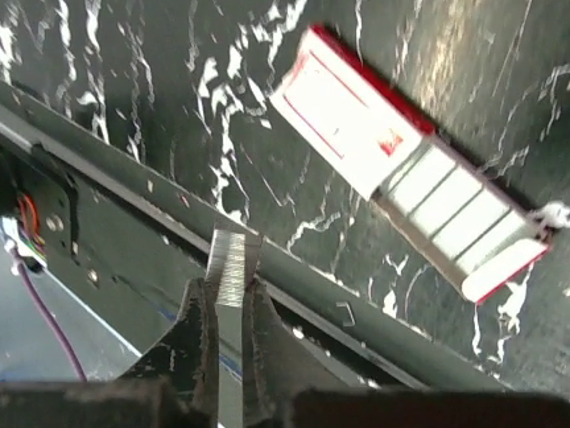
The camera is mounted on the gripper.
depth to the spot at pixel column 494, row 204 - 20.4 cm
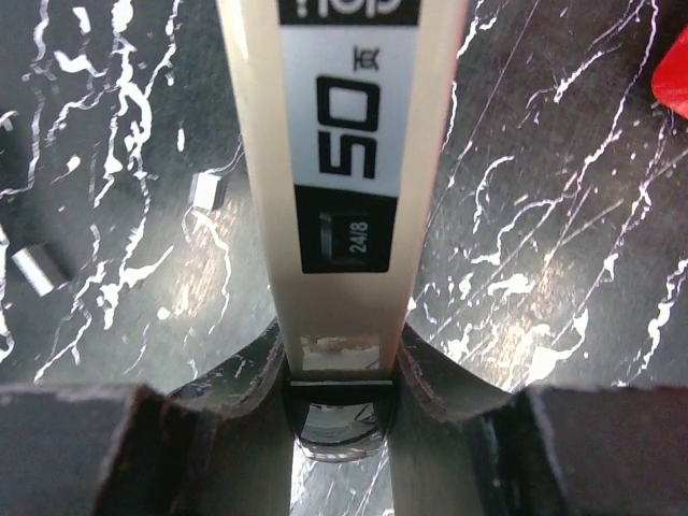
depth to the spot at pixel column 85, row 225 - 22.4 cm
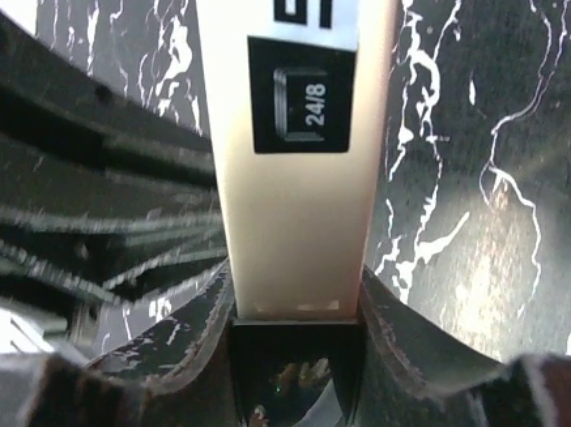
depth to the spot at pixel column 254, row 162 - 8.2 cm
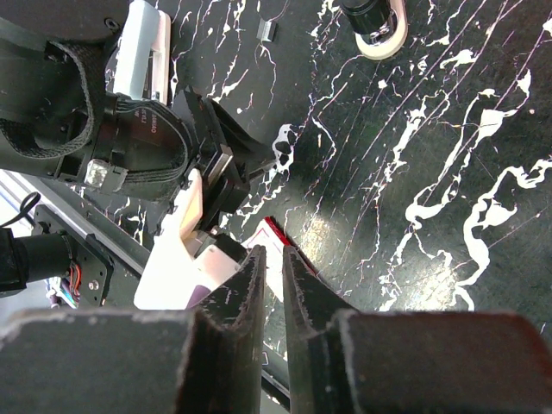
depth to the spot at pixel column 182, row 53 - 36.1 cm
